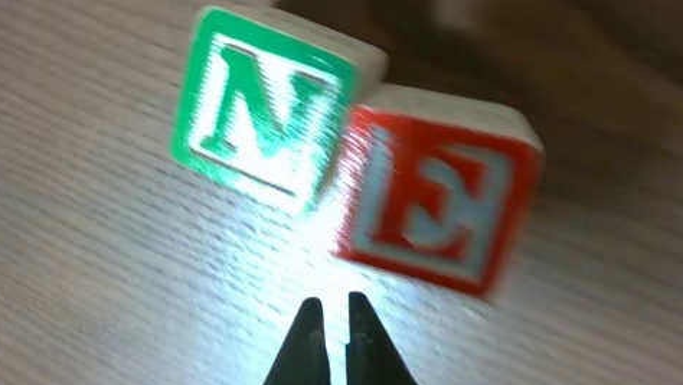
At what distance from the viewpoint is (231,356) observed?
0.139 meters

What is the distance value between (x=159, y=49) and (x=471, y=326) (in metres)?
0.103

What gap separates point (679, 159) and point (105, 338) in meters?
0.162

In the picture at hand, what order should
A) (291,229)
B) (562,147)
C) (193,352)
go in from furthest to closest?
1. (193,352)
2. (291,229)
3. (562,147)

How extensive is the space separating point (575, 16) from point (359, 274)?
0.246ft

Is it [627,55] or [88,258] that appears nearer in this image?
[627,55]

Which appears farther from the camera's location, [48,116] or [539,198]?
[48,116]

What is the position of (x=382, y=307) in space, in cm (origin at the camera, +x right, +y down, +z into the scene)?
(1.0, 2.9, 12.2)

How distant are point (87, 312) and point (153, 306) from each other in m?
0.026

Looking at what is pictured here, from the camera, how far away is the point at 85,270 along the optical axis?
142 mm

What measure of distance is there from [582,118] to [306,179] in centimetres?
5.9

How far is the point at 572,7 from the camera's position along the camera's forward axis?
3.53 inches

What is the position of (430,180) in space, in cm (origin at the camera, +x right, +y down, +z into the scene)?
(1.4, -0.2, 7.7)

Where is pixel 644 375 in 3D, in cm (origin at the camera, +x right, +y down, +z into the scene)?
(6.9, 4.2, 11.2)

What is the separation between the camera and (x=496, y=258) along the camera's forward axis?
79 millimetres

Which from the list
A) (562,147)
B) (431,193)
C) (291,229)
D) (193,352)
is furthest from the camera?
(193,352)

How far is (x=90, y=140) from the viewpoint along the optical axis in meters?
0.126

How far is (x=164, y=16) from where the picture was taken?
0.357ft

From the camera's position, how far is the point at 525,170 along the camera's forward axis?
0.073m

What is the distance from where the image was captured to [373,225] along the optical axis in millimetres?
81

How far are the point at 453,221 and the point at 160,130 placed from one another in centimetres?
8.0

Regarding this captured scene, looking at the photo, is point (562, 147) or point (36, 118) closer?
point (562, 147)

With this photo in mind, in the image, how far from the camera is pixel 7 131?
13.1 cm
